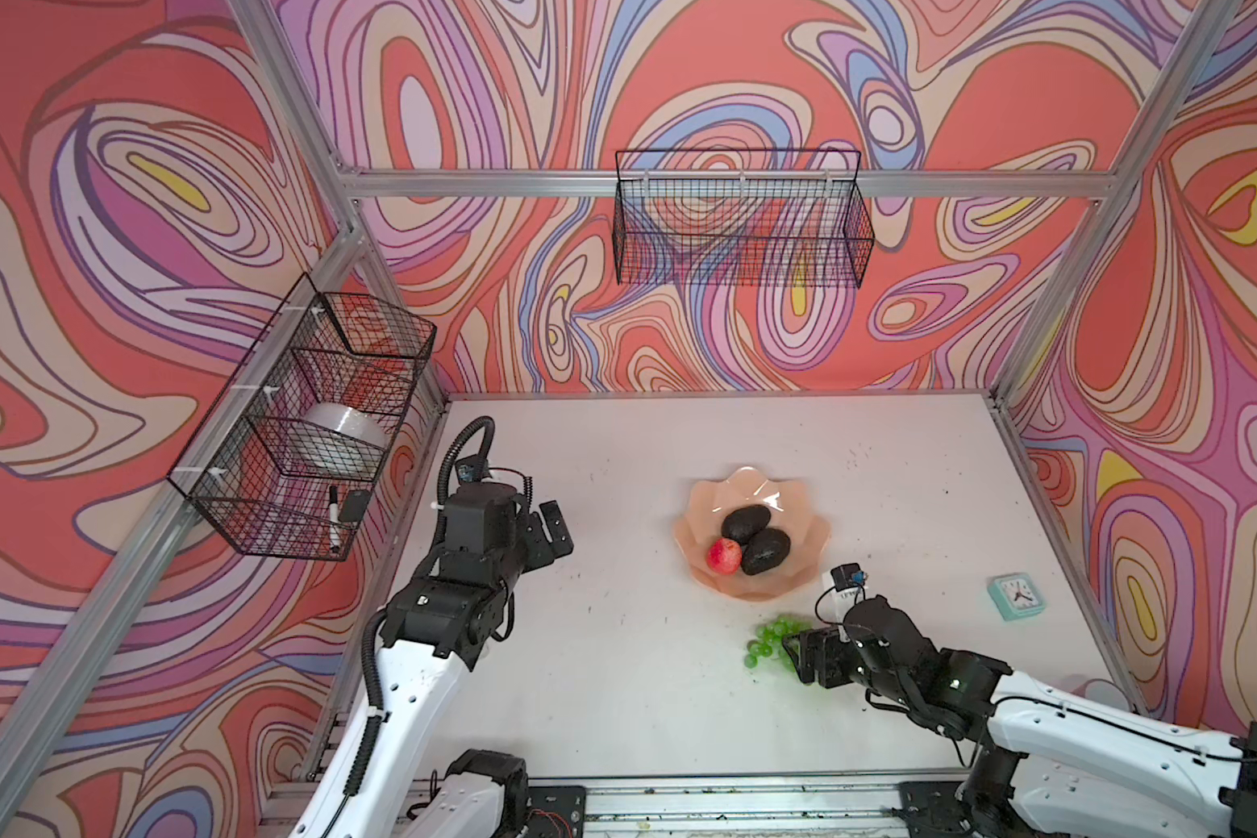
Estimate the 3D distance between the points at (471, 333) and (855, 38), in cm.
81.0
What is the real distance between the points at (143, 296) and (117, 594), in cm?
29.6
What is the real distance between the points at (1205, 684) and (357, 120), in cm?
140.7
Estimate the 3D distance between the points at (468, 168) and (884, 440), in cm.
87.7
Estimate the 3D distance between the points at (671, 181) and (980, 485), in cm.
76.6
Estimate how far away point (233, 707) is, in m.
0.711
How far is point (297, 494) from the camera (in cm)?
75.9
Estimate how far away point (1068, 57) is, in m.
0.817
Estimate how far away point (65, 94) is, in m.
0.527
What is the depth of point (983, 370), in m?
1.260
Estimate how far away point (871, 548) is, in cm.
100.6
